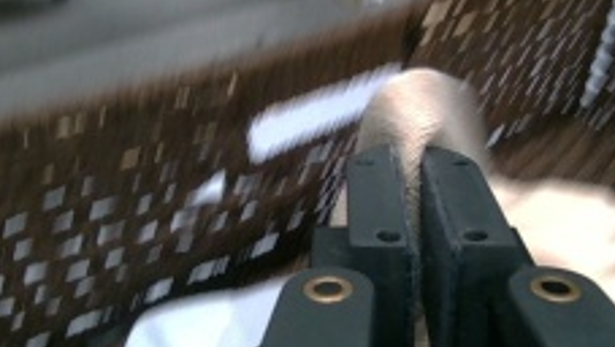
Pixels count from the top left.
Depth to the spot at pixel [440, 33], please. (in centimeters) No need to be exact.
26 cm from the camera.
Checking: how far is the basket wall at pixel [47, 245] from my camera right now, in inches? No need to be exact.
The basket wall at pixel [47, 245] sits about 9 in away.
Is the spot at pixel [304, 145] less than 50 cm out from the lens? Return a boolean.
True
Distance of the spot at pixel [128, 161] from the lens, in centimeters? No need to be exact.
About 22 cm from the camera.
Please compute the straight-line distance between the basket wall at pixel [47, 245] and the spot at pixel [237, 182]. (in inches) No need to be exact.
Best guess: 3 in.
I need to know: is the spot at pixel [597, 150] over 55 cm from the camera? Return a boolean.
False
